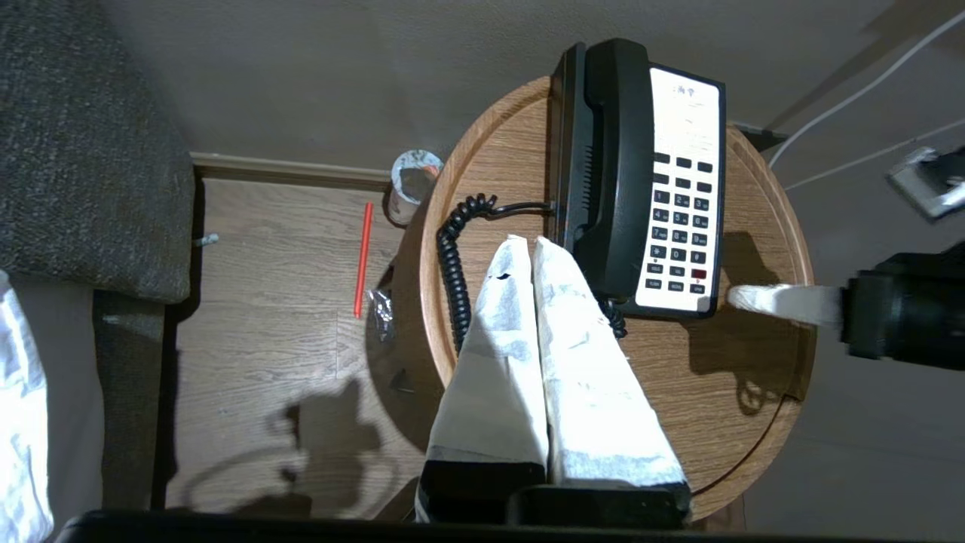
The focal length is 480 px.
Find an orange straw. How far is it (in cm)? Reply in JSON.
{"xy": [366, 225], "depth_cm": 96.8}
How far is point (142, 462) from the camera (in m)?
0.635
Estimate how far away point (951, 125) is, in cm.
73.5
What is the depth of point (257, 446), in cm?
82.8
